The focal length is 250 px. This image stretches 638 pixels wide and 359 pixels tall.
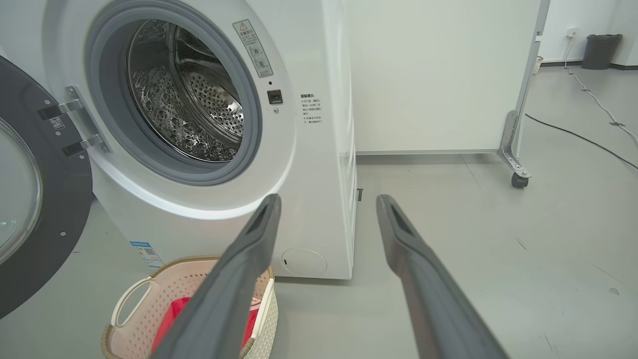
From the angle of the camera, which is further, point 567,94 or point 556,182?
point 567,94

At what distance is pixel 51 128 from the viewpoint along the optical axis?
1.272ft

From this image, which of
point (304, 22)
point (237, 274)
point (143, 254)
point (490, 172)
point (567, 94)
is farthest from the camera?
point (567, 94)

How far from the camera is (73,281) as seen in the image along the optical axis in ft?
2.247

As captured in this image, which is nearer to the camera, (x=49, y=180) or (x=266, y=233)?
(x=266, y=233)

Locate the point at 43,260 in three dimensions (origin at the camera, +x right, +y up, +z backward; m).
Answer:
(-0.440, -0.098, -0.372)

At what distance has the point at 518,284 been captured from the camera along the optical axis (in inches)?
20.32

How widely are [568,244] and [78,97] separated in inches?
43.38

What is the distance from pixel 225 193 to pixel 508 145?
97.7cm

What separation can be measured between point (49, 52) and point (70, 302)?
2.008 ft

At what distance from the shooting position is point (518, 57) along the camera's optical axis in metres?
0.725

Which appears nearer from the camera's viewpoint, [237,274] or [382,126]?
[237,274]

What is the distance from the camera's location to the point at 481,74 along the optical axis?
76.9cm

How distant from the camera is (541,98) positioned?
152.9cm

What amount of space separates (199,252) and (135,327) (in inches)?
7.12

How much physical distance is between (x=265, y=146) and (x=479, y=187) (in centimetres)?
76.5

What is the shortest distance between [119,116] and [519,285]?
88.0 cm

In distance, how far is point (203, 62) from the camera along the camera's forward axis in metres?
0.693

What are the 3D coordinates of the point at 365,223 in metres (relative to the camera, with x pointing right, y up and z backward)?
(0.145, -0.074, -0.746)

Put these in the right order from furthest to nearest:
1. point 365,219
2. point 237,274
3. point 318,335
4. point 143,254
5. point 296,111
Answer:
point 365,219
point 143,254
point 318,335
point 296,111
point 237,274

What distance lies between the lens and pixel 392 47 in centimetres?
76.9

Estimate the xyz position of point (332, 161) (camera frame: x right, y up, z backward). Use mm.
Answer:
(23, 60, -387)

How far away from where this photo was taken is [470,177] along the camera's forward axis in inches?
34.87
